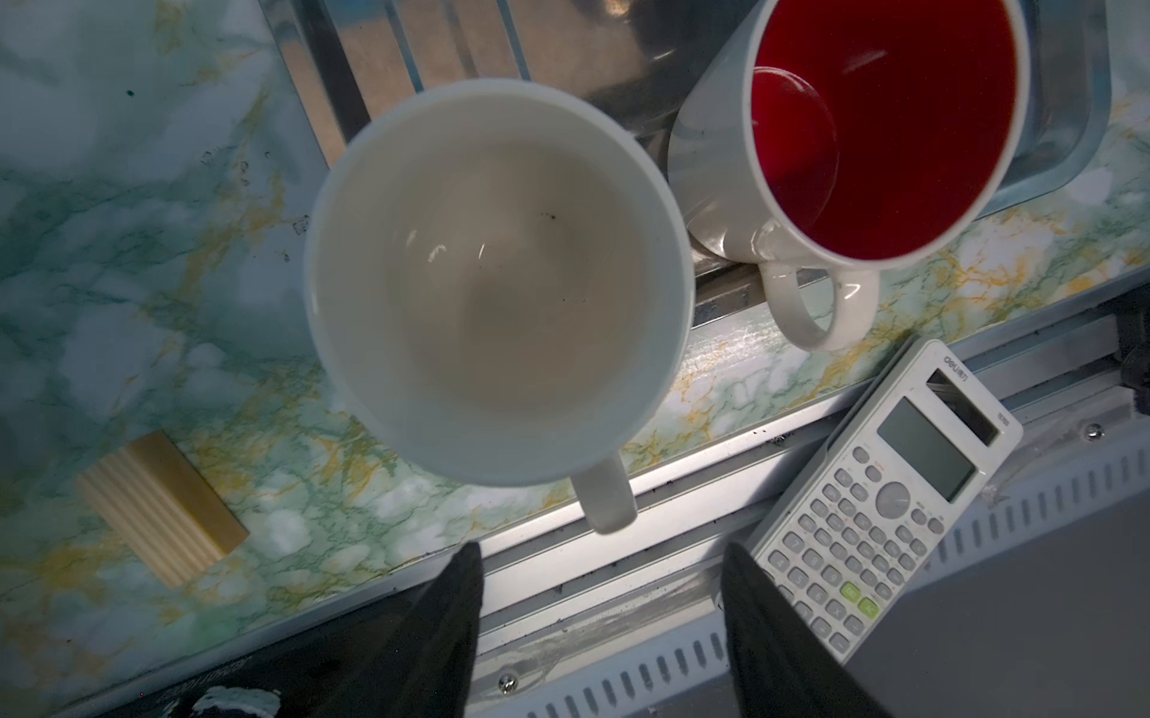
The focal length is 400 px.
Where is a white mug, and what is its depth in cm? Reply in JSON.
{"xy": [498, 280], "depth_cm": 17.6}
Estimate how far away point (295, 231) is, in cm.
17.8
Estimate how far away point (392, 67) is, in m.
0.17
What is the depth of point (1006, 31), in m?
0.11
